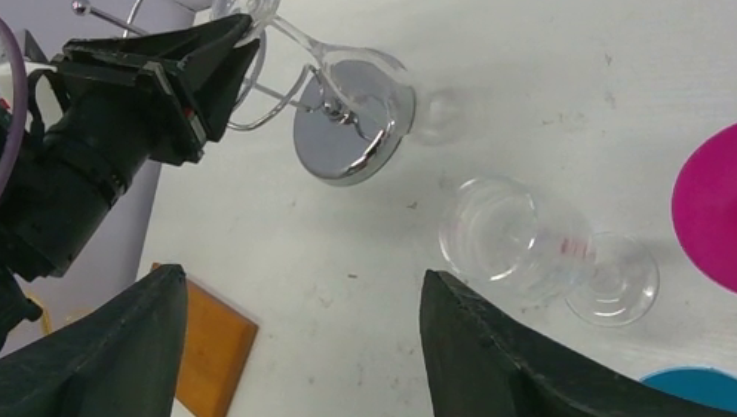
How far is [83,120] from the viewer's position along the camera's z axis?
36.8cm

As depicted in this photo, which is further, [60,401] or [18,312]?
[18,312]

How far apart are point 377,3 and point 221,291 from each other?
0.374m

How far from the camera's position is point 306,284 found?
26.40 inches

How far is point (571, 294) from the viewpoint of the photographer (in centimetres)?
49.8

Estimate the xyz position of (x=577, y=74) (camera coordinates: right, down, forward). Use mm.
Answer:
(169, -109, 537)

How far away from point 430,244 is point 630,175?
17.7 cm

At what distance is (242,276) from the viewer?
0.738 metres

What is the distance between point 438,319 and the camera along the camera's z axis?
0.128 m

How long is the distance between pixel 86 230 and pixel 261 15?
0.606ft

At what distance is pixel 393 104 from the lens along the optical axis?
2.069ft

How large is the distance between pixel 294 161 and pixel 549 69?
0.300 metres

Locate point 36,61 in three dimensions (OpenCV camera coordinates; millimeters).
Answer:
(-219, -97, 405)

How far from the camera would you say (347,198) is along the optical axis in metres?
0.664

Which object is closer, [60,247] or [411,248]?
[60,247]

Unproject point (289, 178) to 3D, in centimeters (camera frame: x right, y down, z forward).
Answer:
(-9.0, -3.4, 72.5)

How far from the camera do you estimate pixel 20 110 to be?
1.048 ft

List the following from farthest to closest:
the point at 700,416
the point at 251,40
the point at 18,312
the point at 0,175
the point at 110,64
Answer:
the point at 251,40
the point at 110,64
the point at 18,312
the point at 0,175
the point at 700,416

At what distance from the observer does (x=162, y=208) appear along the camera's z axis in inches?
34.39

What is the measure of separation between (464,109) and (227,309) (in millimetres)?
343

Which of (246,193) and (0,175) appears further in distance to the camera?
(246,193)

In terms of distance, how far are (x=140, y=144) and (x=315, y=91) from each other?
33.5 cm

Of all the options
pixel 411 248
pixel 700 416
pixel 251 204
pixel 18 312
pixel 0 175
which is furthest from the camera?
pixel 251 204
